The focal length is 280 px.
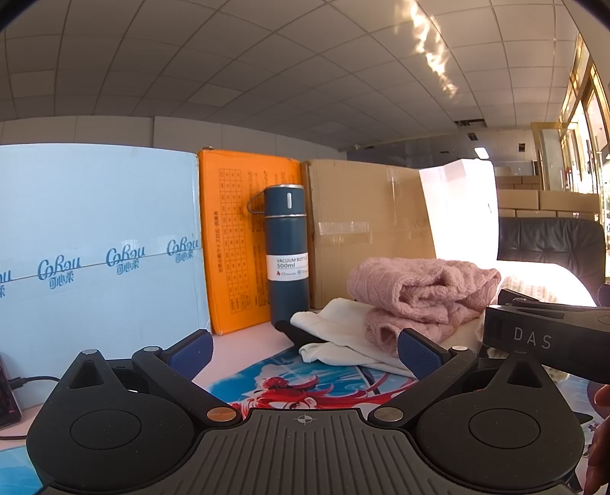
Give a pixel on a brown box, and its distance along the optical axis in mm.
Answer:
[365, 229], 557 mm

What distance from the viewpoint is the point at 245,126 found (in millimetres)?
4298

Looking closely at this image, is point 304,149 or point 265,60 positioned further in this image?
point 304,149

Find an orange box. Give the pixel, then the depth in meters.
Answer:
(236, 235), 0.440 meters

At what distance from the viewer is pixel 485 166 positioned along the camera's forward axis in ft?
1.676

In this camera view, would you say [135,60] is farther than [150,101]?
No

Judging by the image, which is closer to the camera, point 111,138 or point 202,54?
point 202,54

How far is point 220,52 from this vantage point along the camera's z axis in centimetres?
214.0

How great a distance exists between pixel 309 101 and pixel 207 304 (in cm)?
390.3

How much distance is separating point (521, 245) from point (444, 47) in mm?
2120

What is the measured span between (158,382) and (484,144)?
6.094 m

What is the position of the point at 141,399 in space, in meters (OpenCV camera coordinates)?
(-0.045, 0.038, 0.062)

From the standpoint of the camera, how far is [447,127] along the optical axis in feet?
14.013

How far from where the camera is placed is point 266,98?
3.348 meters

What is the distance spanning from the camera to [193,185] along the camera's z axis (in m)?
0.377

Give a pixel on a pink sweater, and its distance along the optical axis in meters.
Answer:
[419, 293], 0.282 meters

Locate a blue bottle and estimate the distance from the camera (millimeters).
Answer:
(285, 254), 428 millimeters

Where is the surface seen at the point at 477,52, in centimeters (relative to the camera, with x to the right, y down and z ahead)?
(176.1, -216.9, 191.8)

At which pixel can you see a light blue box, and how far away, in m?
[96, 235], 0.256 m

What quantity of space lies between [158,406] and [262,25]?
2.738m

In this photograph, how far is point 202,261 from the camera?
397 mm

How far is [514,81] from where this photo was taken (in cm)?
225.4

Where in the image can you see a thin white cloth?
(336, 334)
